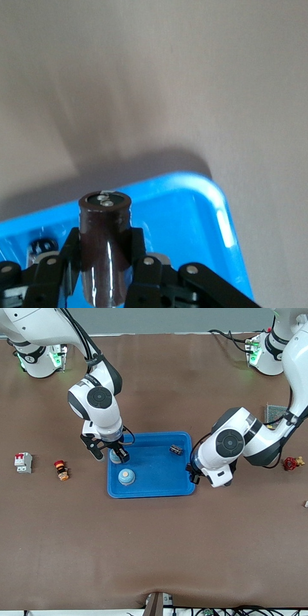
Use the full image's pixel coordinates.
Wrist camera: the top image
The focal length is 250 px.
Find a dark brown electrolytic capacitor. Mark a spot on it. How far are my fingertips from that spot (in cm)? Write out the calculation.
Where the fingertips would meet: at (106, 250), depth ≈ 16.4 cm
Dark brown electrolytic capacitor: at (104, 240), depth ≈ 12.9 cm
Ahead = object depth − fingertip depth = 12.9 − 16.4 = -3.5 cm
Right of the fingertips ≈ 0.1 cm
Down from the fingertips ≈ -1.9 cm
Total distance = √(ahead² + right² + down²) = √((-3.5)² + 0.1² + (-1.9)²) = 4.0 cm
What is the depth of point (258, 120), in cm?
20.1
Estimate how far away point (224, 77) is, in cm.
19.4
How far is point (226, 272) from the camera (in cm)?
21.6
